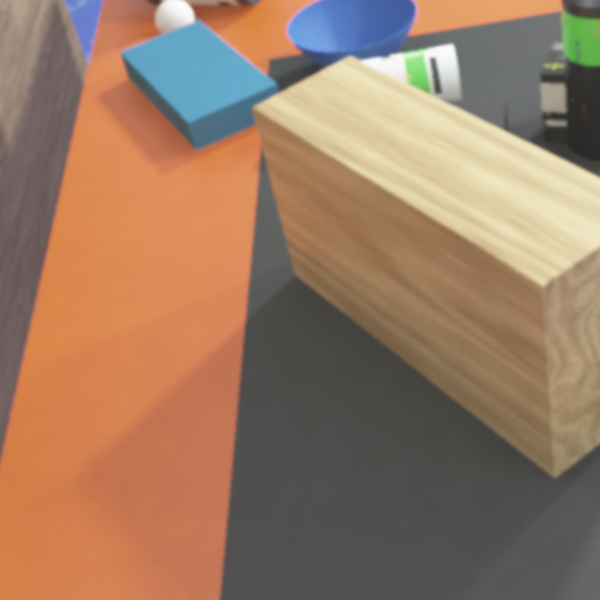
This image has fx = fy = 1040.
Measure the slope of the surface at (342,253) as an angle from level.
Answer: 90 deg
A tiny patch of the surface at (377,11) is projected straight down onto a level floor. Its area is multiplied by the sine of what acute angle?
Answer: 36 deg
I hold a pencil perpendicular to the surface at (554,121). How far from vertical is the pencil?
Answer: 90 deg
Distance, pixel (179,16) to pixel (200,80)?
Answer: 6.0 in
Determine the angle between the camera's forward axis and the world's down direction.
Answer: 50 deg
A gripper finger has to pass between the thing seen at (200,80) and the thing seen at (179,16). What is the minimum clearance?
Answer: 1.0 in
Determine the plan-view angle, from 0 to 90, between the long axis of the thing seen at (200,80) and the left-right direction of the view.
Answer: 62 deg
